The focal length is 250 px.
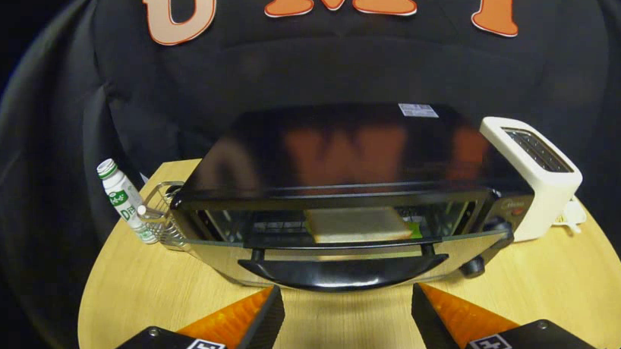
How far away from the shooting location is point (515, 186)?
15.8cm

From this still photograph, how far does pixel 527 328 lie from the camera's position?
0.049 m

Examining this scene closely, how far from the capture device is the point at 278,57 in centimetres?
54.3

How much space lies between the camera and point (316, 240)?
248 millimetres

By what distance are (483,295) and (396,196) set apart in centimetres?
24.8

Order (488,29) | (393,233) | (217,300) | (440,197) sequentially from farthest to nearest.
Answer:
1. (488,29)
2. (217,300)
3. (393,233)
4. (440,197)

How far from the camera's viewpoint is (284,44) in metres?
0.519

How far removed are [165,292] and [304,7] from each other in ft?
2.279

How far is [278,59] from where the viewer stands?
547 millimetres

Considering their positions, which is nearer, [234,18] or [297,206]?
[297,206]

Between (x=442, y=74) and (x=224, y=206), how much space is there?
59.4 cm

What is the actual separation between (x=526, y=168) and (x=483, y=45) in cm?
43.3

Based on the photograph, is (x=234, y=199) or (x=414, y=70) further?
(x=414, y=70)

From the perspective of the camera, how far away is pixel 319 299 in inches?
11.20

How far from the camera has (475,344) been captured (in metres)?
0.054

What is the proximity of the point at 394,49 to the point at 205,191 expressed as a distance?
21.16 inches

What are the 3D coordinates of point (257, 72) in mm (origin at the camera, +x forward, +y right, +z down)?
(576, -141, -297)

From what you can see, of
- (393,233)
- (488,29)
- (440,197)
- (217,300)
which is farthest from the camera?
(488,29)

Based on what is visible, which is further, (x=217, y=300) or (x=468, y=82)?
(x=468, y=82)

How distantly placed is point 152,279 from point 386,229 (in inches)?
15.43

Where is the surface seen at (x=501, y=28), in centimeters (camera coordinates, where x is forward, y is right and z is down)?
(37.8, 46.0, -45.1)

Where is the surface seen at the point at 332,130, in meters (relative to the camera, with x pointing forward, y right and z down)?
(0.260, 0.023, -0.053)

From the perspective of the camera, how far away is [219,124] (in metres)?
0.698
